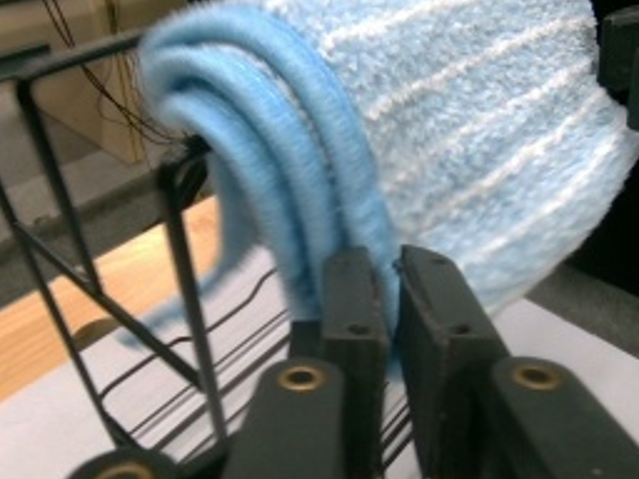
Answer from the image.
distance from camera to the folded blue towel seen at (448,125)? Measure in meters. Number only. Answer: 0.139
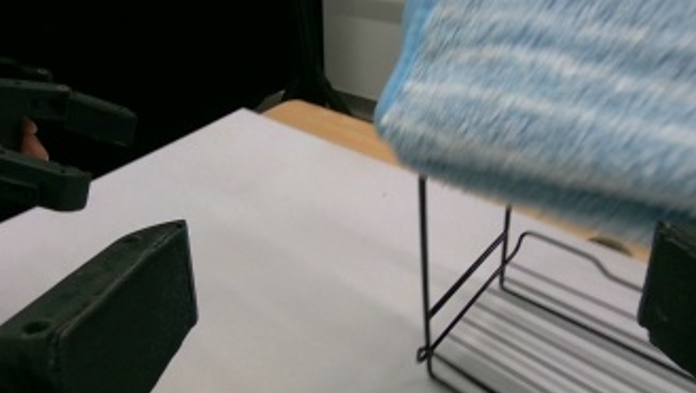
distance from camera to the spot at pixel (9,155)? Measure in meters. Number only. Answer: 0.229
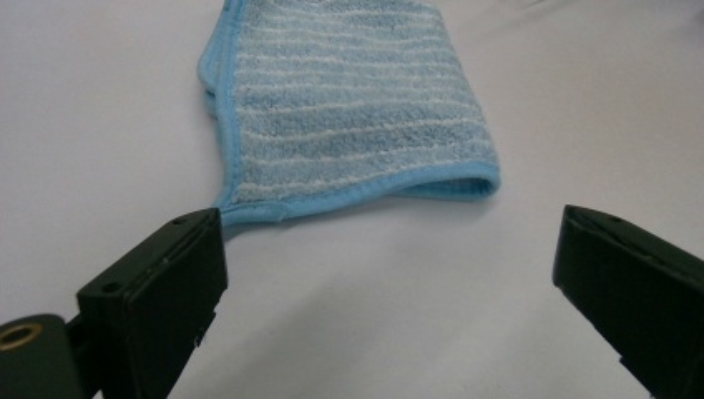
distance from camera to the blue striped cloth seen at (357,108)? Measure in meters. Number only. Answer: 0.177
